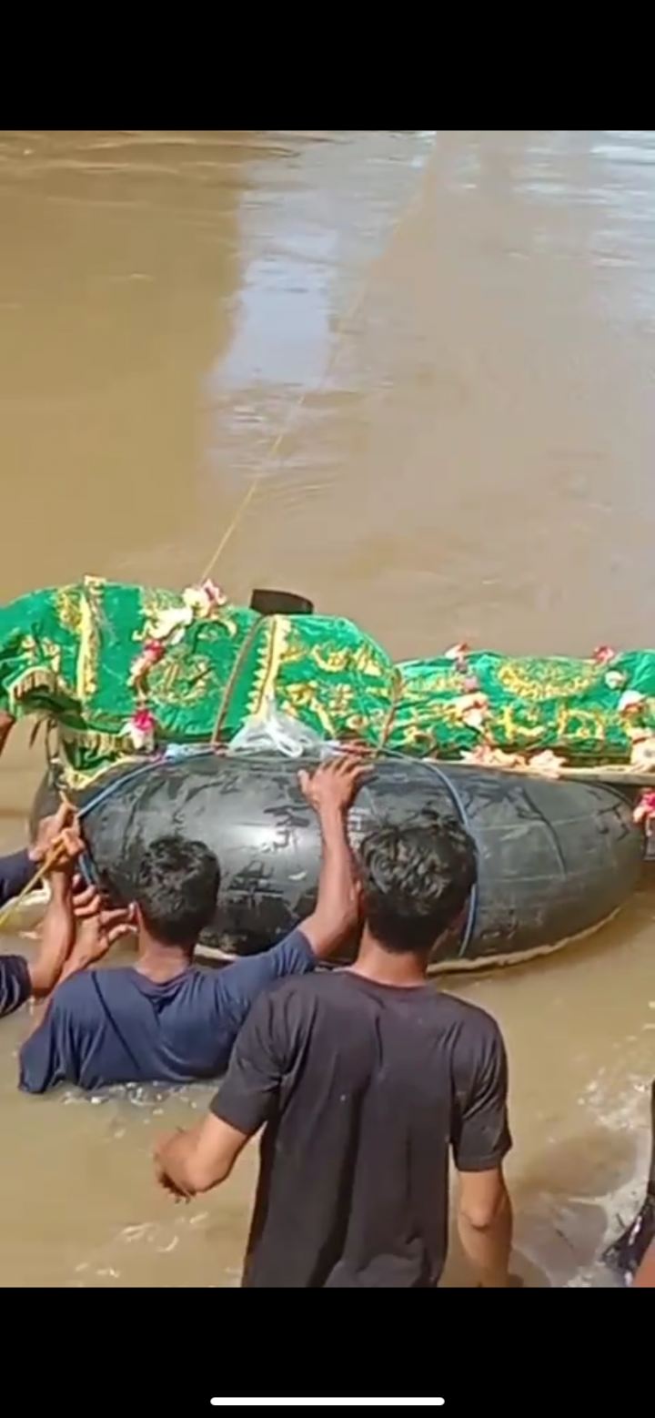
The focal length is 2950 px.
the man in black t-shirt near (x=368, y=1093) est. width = 0.45 m
